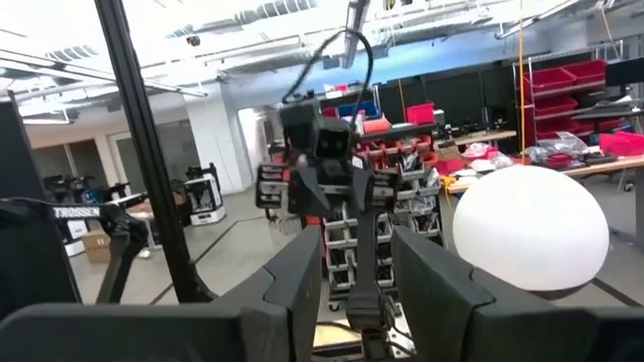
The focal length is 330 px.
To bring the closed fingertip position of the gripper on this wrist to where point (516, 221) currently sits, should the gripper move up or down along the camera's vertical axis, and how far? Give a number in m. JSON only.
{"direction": "down", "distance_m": 0.035}

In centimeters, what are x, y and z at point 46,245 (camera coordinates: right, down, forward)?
(-139.1, 31.8, 161.5)

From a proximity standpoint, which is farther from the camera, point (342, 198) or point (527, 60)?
point (527, 60)

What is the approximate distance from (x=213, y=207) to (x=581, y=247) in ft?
17.35

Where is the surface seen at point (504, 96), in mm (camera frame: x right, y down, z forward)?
(2514, -1202, 4468)

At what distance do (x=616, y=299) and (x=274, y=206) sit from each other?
2.61 m

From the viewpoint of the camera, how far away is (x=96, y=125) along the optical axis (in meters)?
4.70

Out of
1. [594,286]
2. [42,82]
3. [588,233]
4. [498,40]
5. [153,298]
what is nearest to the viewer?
[588,233]

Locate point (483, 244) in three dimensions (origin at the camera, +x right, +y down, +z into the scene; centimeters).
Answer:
(22.6, 8.8, 45.6)

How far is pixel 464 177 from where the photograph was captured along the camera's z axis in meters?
2.40

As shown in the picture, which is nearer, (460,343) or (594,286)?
(460,343)

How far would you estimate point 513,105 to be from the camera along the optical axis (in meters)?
4.35

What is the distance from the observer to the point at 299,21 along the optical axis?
4261mm

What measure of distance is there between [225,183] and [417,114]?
394.2cm

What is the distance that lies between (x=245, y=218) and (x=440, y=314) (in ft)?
17.43

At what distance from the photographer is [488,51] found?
4925mm

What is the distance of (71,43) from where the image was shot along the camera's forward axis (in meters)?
3.81

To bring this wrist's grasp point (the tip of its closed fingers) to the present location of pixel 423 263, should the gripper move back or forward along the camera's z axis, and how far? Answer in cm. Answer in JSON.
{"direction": "back", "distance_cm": 3.1}

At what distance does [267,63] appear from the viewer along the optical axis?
5.10 m

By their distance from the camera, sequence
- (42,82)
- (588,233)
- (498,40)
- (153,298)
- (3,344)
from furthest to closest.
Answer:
(498,40), (42,82), (153,298), (588,233), (3,344)

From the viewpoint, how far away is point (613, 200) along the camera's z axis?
3.41 m

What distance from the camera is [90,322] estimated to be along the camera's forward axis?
0.03m

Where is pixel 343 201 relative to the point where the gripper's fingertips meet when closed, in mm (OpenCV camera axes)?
(16, 6, 313)

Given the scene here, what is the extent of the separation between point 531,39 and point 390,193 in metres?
5.87

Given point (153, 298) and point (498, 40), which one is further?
point (498, 40)

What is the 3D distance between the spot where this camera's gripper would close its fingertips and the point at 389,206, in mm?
339

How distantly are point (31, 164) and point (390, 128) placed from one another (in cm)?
199.9
